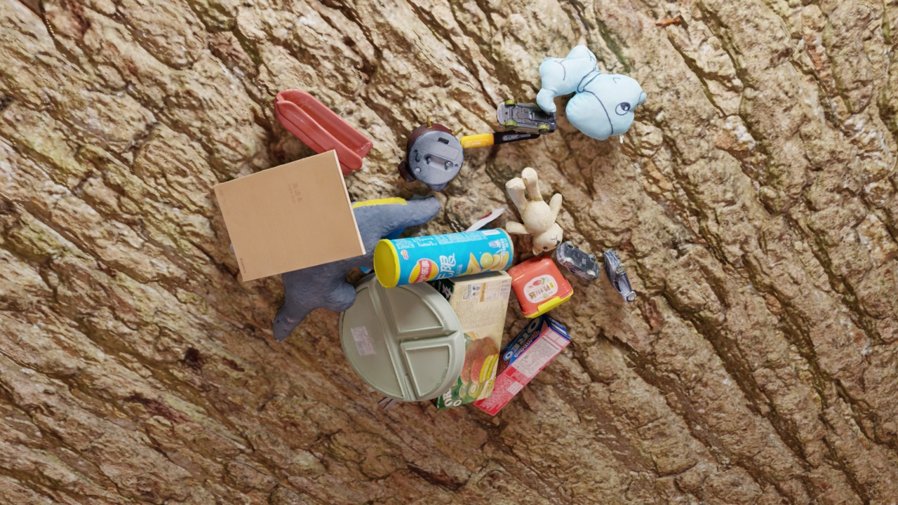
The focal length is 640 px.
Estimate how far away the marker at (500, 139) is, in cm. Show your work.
Edges: (460, 143), (538, 133)
True size across the line of sight: about 11.8 cm
Size in the image = sqrt((538 - 460)^2 + (143 - 133)^2) = 79 px
Depth = focal length * true size / size in the image = 640 * 11.8 / 79 = 95.6 cm
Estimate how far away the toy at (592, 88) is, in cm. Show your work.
Edges: (540, 65), (633, 120)
True size across the line of sight: about 15.8 cm
Size in the image = sqrt((633 - 540)^2 + (120 - 65)^2) = 108 px
Depth = focal length * true size / size in the image = 640 * 15.8 / 108 = 93.6 cm
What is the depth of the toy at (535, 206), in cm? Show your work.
Edges: (533, 169), (533, 254)
True size across the line of sight: about 13.4 cm
Size in the image = 254 - 169 = 85 px
Depth = focal length * true size / size in the image = 640 * 13.4 / 85 = 100.9 cm
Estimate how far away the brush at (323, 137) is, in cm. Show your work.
Edges: (276, 95), (362, 162)
True size across the line of sight: about 15.2 cm
Size in the image = sqrt((362 - 276)^2 + (162 - 95)^2) = 109 px
Depth = focal length * true size / size in the image = 640 * 15.2 / 109 = 89.2 cm
